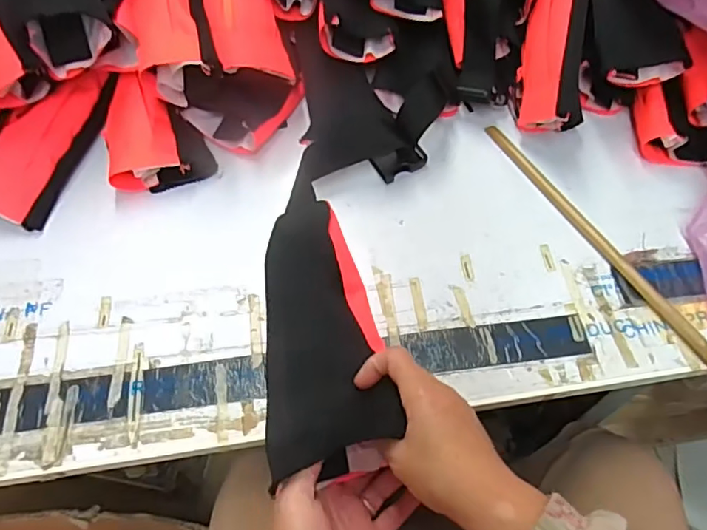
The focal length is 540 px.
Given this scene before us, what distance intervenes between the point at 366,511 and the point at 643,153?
0.47 metres

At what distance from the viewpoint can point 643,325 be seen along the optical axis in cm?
49.4

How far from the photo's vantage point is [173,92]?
54.0cm

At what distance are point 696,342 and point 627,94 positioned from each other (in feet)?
0.96

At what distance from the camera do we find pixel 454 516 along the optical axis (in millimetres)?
357

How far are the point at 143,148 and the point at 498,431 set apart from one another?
0.78 meters

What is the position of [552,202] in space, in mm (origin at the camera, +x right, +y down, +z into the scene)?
(210, -66, 562)

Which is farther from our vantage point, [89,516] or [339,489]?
[89,516]

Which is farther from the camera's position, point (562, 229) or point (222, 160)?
point (222, 160)

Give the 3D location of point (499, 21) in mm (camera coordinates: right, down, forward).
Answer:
(154, -257, 551)

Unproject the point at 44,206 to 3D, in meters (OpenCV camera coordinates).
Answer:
(-0.315, -0.060, 0.557)

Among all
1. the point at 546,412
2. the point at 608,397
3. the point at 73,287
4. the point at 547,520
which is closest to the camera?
the point at 547,520

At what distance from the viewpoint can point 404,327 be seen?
498 millimetres

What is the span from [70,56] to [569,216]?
53.1 centimetres

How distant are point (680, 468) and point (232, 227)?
1062 mm

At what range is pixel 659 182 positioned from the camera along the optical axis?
22.62 inches

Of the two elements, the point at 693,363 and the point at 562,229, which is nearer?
the point at 693,363

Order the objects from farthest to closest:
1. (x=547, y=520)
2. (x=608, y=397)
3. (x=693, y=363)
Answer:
(x=608, y=397) → (x=693, y=363) → (x=547, y=520)

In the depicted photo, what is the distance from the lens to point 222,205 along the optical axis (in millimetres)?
573

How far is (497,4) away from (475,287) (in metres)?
0.29

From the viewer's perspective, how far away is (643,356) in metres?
0.48

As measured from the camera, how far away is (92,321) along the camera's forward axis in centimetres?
50.5

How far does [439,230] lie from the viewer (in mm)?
552
